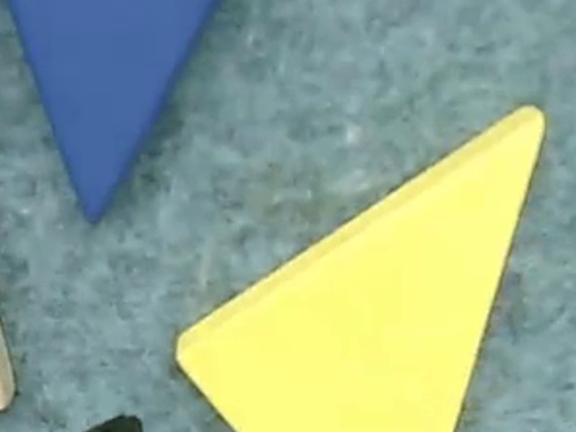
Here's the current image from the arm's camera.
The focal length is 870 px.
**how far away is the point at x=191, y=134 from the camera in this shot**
5.5 in

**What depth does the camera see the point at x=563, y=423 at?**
6.3 in

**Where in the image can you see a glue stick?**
No glue stick in view, so I can't say.

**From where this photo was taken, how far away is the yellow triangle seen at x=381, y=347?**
5.7 in

